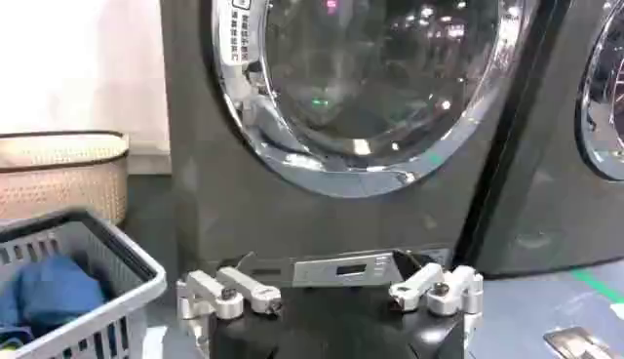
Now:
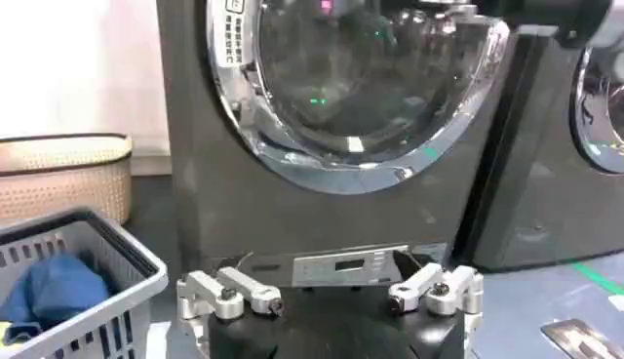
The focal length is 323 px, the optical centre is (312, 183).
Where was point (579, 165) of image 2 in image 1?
[582, 172]
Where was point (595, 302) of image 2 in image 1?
[596, 311]
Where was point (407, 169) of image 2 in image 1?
[409, 173]
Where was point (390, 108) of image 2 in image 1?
[395, 111]
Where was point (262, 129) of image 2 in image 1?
[264, 129]
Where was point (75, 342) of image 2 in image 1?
[68, 350]
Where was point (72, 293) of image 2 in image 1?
[66, 295]
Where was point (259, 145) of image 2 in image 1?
[261, 146]
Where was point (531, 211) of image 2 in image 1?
[533, 217]
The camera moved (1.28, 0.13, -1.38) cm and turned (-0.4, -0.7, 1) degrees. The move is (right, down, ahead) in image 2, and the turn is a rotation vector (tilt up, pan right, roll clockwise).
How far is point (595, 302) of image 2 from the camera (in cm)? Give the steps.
In image 1: (596, 311)
Lens distortion: small
Corrected for the turn = (596, 311) rotated by (0.4, 0.7, -1) degrees = (604, 305)
Disparity in x = 604 - 595 = 9 px, too small to triangulate
Depth by eye ≈ 85.7 cm
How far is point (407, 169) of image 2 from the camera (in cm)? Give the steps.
In image 1: (409, 173)
Lens distortion: small
Corrected for the turn = (409, 173) rotated by (0.4, 0.7, -1) degrees = (413, 169)
Disparity in x = 413 - 407 = 6 px, too small to triangulate
Depth by eye ≈ 67.3 cm
